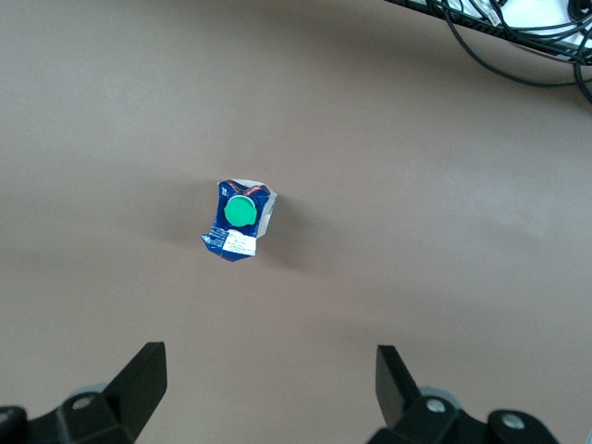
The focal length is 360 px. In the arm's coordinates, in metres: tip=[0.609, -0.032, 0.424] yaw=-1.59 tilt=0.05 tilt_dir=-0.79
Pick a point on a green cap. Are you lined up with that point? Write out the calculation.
Green cap: pixel (239, 210)
Where the gripper would land: (280, 238)
Gap right in the image ≈ -0.044 m
Gap up in the image ≈ 0.055 m
Image right, in the arm's axes = (cos(yaw), sin(yaw)) = (cos(-1.59), sin(-1.59)) = (-0.019, -1.000)
Image up, in the arm's axes = (-sin(yaw), cos(yaw)) = (1.000, -0.019)
Move = gap right * image right + gap up * image up = -0.044 * (-0.019, -1.000) + 0.055 * (1.000, -0.019) = (0.056, 0.043) m
Target = tip + move = (0.609, -0.032) + (0.056, 0.043) = (0.665, 0.011) m
Length of the move = sqrt(0.056^2 + 0.043^2) = 0.071 m
Lined up (within 0.02 m)? 0.071 >= 0.02, so no
